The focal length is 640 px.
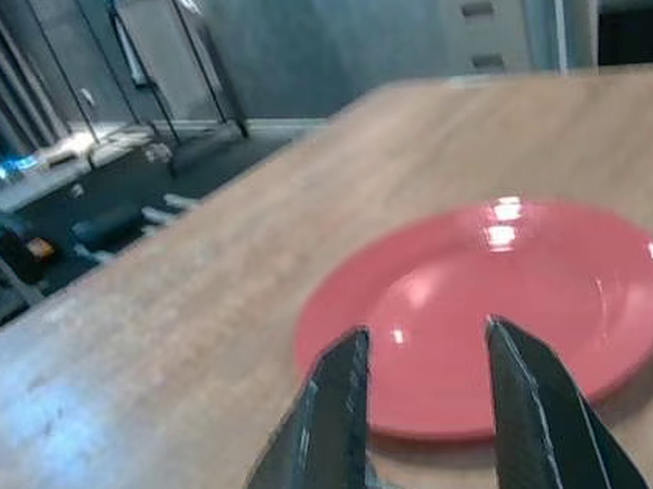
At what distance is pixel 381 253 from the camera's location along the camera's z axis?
0.429 meters

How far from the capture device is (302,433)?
76mm

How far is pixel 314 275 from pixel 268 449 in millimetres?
386

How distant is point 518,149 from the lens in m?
0.549

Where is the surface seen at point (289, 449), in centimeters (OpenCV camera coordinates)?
(-0.4, 2.4, 7.5)

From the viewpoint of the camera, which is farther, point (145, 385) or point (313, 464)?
point (145, 385)

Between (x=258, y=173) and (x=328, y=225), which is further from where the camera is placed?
(x=258, y=173)

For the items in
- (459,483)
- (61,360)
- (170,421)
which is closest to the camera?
(459,483)

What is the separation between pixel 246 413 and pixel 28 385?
20.7 centimetres

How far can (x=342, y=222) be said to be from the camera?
0.536m

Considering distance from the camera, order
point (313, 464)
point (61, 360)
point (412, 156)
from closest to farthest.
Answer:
point (313, 464) → point (61, 360) → point (412, 156)

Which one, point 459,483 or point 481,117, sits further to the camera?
point 481,117

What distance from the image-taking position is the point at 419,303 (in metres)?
0.374

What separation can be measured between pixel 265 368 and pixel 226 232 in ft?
0.829

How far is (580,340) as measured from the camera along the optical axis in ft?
0.996

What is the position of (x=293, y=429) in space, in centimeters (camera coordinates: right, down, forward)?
(-0.4, 2.3, 7.9)

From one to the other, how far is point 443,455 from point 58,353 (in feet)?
1.119

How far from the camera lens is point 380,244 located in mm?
437

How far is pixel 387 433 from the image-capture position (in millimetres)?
288

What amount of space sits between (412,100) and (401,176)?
263 millimetres

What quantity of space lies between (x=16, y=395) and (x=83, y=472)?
0.450 feet

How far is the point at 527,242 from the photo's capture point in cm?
39.2

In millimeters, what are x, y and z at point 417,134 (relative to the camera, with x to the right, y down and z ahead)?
(98, -119, 684)
